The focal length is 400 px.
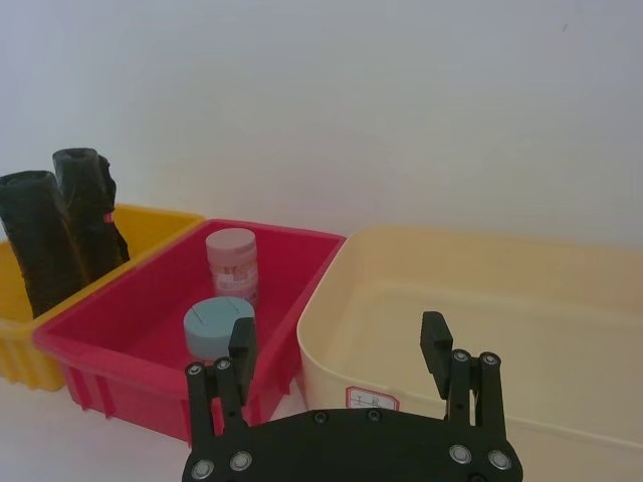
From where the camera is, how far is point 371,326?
0.405 meters

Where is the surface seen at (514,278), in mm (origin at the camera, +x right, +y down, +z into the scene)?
(207, 41, 426)

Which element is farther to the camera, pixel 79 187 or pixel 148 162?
pixel 148 162

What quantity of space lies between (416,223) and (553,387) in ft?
0.757

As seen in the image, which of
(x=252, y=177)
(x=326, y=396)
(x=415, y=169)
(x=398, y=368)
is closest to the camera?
(x=326, y=396)

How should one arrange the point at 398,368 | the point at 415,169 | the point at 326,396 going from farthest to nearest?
the point at 415,169, the point at 398,368, the point at 326,396

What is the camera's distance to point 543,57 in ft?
1.255

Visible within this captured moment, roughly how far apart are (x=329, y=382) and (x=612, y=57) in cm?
39.4

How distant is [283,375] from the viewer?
30.0 centimetres

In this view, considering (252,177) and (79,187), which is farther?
(252,177)

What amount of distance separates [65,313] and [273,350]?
173 millimetres

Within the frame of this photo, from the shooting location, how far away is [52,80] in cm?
56.1

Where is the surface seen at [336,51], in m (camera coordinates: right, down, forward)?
(0.014, -0.207, 0.429)

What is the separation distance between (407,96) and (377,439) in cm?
39.5

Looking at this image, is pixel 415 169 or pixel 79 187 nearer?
pixel 79 187

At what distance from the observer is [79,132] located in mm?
594

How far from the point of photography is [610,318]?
403mm

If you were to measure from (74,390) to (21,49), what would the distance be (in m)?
0.515

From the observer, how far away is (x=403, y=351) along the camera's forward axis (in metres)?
0.373

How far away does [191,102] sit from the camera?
0.513m

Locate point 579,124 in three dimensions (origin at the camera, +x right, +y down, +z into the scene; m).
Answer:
(0.260, -0.119, 0.397)

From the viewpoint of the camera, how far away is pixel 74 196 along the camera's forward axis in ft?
1.293

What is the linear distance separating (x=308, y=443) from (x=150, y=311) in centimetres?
32.7
